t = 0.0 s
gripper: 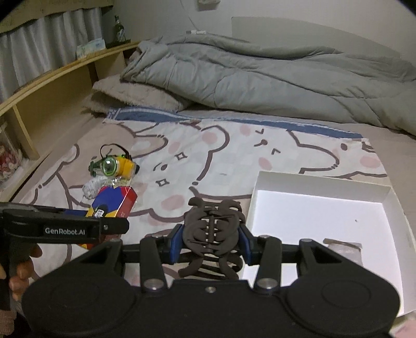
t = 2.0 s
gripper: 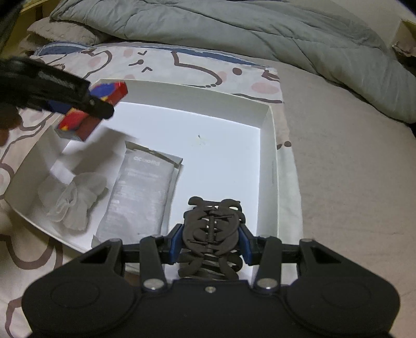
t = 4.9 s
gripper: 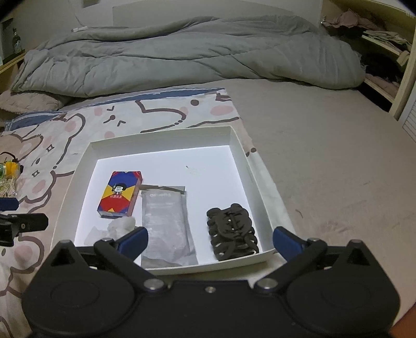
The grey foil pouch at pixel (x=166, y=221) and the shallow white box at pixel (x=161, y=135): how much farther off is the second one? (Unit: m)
0.113
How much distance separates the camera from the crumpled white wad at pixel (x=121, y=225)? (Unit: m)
0.252
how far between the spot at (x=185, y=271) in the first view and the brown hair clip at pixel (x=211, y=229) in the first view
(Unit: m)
0.033
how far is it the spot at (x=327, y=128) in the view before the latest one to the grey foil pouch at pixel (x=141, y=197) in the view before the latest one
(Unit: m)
0.419
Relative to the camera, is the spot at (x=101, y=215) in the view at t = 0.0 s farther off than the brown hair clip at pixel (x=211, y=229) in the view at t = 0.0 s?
Yep.
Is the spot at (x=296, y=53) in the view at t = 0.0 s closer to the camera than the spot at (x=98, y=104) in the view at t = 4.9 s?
Nope.
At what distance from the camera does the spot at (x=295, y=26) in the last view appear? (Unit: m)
0.779
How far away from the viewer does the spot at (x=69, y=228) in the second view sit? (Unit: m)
0.177
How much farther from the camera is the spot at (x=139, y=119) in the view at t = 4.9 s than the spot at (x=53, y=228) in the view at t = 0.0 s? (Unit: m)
0.385
